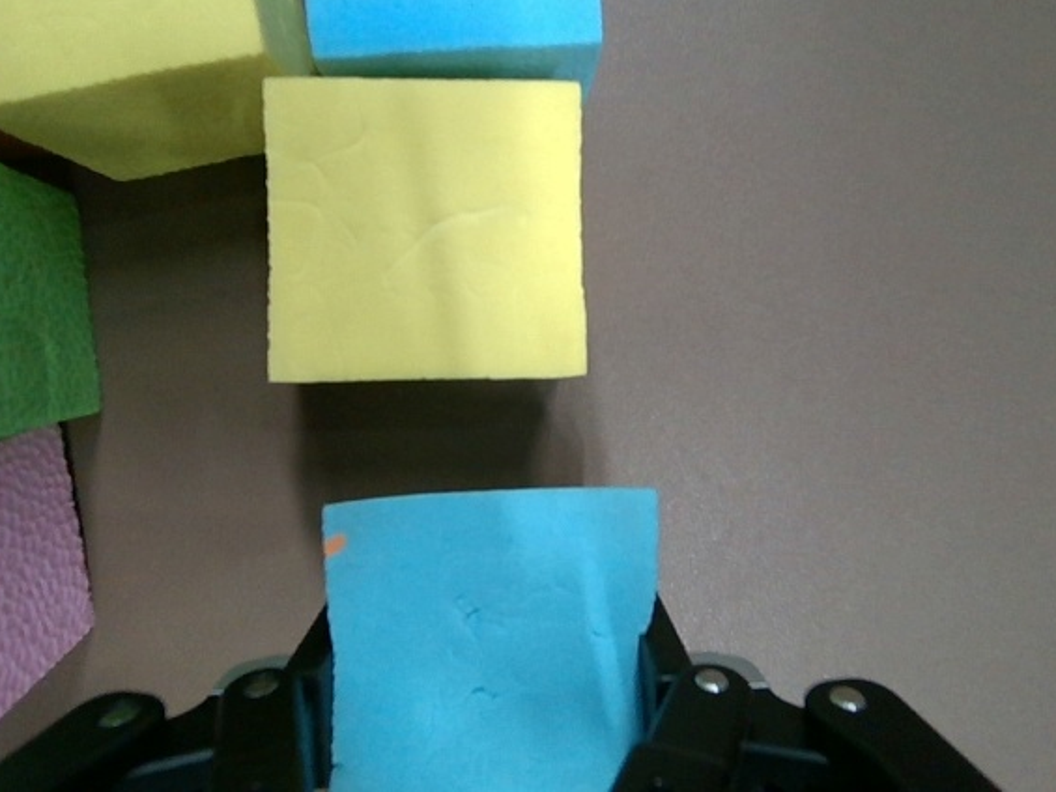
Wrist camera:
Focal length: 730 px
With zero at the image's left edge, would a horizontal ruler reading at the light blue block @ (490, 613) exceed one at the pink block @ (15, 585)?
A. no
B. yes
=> B
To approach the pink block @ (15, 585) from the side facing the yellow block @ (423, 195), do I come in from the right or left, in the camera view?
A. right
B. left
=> A
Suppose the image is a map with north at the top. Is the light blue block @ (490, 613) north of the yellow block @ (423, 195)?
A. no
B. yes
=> A
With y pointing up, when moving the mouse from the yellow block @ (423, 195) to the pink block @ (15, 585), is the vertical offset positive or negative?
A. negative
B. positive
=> A
